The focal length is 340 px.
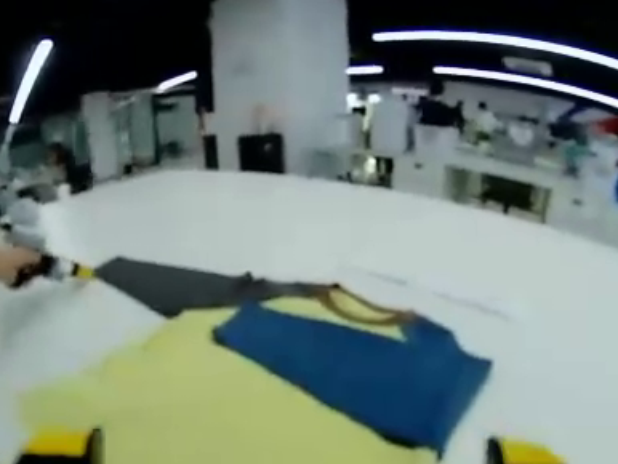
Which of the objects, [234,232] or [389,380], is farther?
[234,232]

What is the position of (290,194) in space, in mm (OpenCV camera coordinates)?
(-60, -125, 1113)

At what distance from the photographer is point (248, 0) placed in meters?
2.747

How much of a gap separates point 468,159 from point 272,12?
2.166 m

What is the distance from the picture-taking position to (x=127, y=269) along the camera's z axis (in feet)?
1.839

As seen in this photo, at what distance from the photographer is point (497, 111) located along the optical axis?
18.095 ft

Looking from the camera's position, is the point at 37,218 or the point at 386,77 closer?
the point at 37,218

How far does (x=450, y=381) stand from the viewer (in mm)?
292

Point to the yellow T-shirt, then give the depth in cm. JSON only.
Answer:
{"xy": [240, 458], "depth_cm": 21.7}

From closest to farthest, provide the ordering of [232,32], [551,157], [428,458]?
[428,458] → [232,32] → [551,157]

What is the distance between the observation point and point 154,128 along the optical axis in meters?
5.819

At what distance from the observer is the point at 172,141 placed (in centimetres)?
597.1

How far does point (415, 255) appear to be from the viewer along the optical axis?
62.0cm

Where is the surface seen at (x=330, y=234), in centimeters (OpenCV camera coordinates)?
(4.7, 0.5, 72.9)

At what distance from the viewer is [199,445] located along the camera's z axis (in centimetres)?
22.5

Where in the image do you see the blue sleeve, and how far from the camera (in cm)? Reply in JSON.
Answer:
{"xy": [353, 364], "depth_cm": 32.8}

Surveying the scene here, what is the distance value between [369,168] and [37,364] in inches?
139.06

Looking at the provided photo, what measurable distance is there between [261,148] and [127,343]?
8.667 ft

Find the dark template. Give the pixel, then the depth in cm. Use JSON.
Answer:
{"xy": [176, 285], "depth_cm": 50.0}

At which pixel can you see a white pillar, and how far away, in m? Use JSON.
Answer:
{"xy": [276, 66], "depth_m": 2.828}

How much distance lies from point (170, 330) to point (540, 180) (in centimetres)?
247.4

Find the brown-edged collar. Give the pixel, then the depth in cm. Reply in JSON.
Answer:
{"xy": [370, 306], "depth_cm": 43.9}
